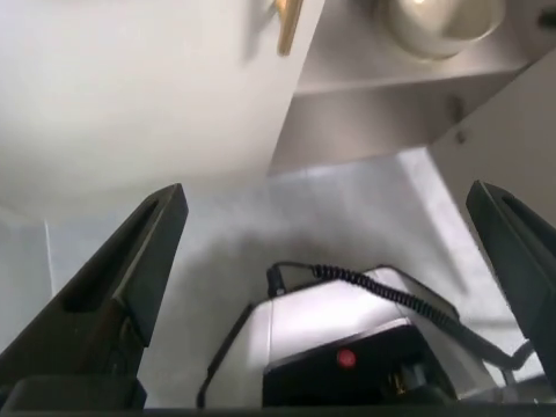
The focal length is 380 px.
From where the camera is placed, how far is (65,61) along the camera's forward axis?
0.271 metres

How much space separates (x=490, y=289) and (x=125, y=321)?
0.951 metres

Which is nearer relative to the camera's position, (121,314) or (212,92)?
(121,314)

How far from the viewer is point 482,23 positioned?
0.436 meters

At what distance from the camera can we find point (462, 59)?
1.593ft

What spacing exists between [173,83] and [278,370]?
39.8 centimetres

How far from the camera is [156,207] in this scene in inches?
5.49

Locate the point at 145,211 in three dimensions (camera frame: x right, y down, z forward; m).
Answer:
(-0.046, 0.001, 0.136)

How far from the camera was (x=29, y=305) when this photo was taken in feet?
2.110

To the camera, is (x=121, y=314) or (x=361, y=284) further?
(x=361, y=284)

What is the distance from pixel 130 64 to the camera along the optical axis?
0.950ft

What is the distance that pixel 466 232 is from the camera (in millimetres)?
889

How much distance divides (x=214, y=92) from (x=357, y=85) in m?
0.185

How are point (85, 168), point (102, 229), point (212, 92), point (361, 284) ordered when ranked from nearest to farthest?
1. point (212, 92)
2. point (85, 168)
3. point (361, 284)
4. point (102, 229)

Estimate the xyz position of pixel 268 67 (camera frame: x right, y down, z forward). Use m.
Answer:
(-0.008, -0.125, 0.340)

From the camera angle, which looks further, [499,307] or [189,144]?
[499,307]

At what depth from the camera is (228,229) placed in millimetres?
795

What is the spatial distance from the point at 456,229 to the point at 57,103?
84.3 cm

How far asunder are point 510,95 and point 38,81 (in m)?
0.586

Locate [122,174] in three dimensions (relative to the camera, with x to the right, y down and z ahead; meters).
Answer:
(-0.192, -0.042, 0.484)

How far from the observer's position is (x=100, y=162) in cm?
43.6

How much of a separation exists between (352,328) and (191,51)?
0.434 m

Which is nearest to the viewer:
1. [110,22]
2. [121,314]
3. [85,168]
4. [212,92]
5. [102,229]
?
[121,314]
